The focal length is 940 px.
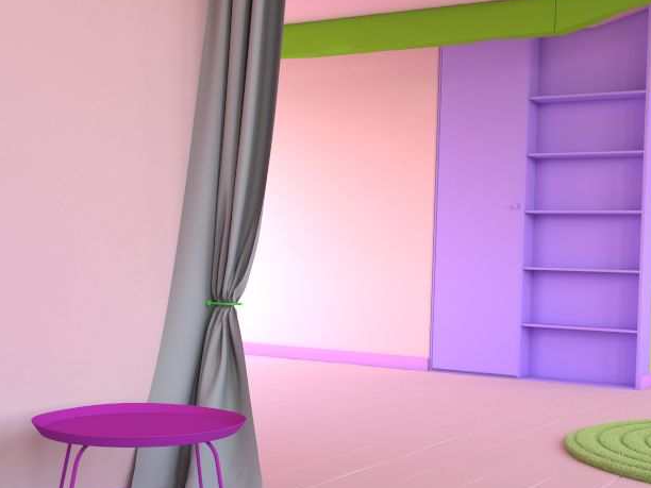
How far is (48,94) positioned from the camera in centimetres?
305

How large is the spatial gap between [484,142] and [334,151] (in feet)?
4.99

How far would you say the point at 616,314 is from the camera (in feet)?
24.6

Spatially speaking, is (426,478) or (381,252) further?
(381,252)

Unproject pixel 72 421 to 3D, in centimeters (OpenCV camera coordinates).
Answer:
(-74, 53, 285)

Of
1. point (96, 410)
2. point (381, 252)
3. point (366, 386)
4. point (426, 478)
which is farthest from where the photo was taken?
point (381, 252)

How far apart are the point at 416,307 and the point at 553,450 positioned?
3.60m

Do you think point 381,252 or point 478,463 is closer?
point 478,463

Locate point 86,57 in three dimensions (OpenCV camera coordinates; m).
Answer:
(-0.78, -0.61, 3.18)

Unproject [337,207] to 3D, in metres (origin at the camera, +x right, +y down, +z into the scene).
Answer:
(0.12, -0.33, 8.74)

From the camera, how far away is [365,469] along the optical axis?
4208 millimetres

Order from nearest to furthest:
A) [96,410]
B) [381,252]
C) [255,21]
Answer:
[96,410], [255,21], [381,252]

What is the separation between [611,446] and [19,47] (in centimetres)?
326

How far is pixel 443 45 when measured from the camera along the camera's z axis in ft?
24.4

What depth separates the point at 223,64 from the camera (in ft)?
11.8

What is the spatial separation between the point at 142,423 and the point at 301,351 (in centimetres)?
607

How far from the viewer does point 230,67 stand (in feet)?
11.7

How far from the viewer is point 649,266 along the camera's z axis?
289 inches

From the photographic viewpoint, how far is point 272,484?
3893mm

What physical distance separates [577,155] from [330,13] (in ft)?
7.58

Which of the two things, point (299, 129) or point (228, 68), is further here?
point (299, 129)

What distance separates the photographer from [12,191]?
116 inches

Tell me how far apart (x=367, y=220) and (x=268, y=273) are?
1208 millimetres
